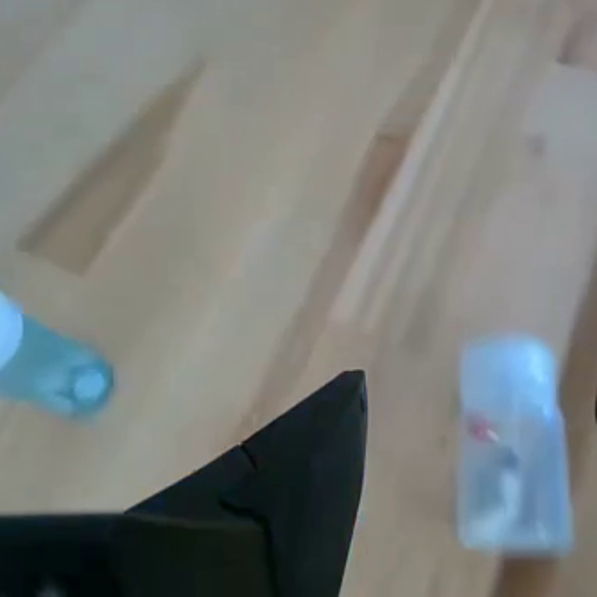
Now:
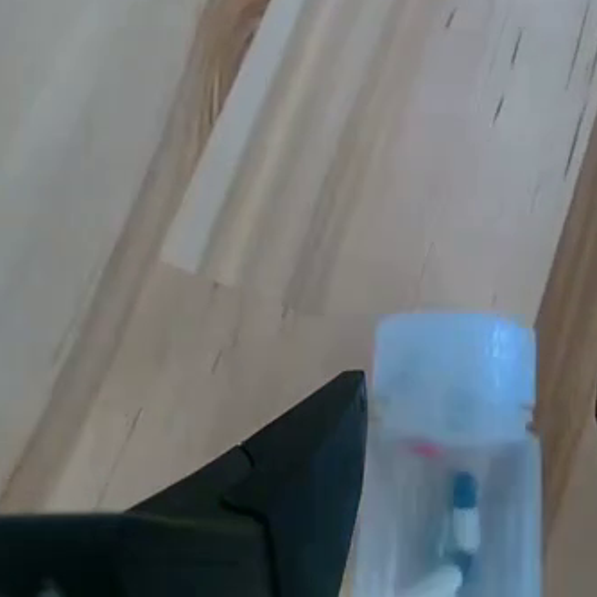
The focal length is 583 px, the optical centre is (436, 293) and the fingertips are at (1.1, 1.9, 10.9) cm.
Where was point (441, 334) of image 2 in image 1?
[495, 354]
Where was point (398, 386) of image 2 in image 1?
[469, 392]
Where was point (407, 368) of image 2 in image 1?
[474, 380]
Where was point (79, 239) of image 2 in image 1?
[279, 304]
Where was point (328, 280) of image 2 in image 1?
[433, 332]
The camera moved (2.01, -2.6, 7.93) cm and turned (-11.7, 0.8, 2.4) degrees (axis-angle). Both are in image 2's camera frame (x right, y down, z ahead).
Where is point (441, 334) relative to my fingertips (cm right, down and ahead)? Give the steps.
In image 1: (495, 354)
Lens distortion: small
Without the rotation = (495, 354) rotated by (11.7, -0.8, -2.4) degrees = (487, 232)
Shift in y = 232 - 334 = -102 px
Pixels from centre = 232 - 293 = -61 px
Depth = (focal length × move down - pixels from centre × move ahead) / shift = (583 × (-2.6) - (-61) × 7.93) / (-102) = (-1515.8 - (-483.73)) / (-102) = -1032.07 / (-102) = 10.1 cm
Right of the camera = (x - centre x) × depth / focal length = (441 - 436) × 10.1 / 583 = 0.1 cm
Down from the camera = (y - centre y) × depth / focal length = (334 - 293) × 10.1 / 583 = 0.7 cm
From the fingertips = (right, down, depth) - fingertips = (0.1, 0.7, 10.1) - (1.1, 1.9, 10.9) = (-1.0, -1.2, -0.8) cm
Between the fingers? maybe
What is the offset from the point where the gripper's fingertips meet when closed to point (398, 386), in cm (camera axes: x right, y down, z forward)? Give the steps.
In image 1: (469, 392)
Lens distortion: small
Without the rotation = (469, 392) rotated by (11.7, -0.8, -2.4) degrees = (462, 271)
Shift in y = 271 - 386 = -115 px
Pixels from centre = 271 - 293 = -22 px
Depth = (focal length × move down - pixels from centre × move ahead) / shift = (583 × (-2.6) - (-22) × 7.93) / (-115) = (-1515.8 - (-174.46)) / (-115) = -1341.34 / (-115) = 11.7 cm
Right of the camera = (x - centre x) × depth / focal length = (398 - 436) × 11.7 / 583 = -0.8 cm
Down from the camera = (y - centre y) × depth / focal length = (386 - 293) × 11.7 / 583 = 1.9 cm
From the fingertips = (right, down, depth) - fingertips = (-0.8, 1.9, 11.7) - (1.1, 1.9, 10.9) = (-1.9, 0.0, 0.8) cm
Between the fingers? maybe
